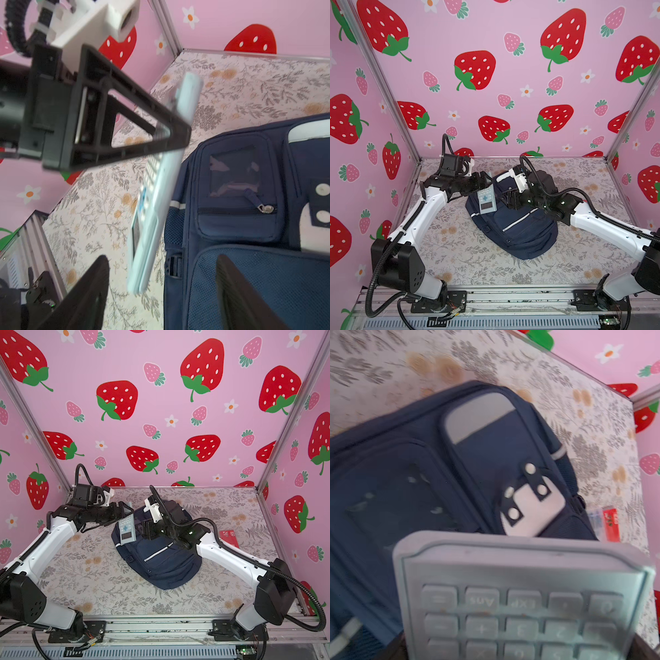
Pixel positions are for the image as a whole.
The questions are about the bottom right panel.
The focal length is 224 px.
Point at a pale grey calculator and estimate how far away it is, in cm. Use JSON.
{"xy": [518, 610], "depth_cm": 7.0}
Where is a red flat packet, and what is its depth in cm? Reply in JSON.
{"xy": [608, 523], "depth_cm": 55.6}
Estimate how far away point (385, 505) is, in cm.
21.3
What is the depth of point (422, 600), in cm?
6.9
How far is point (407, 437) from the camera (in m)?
0.23
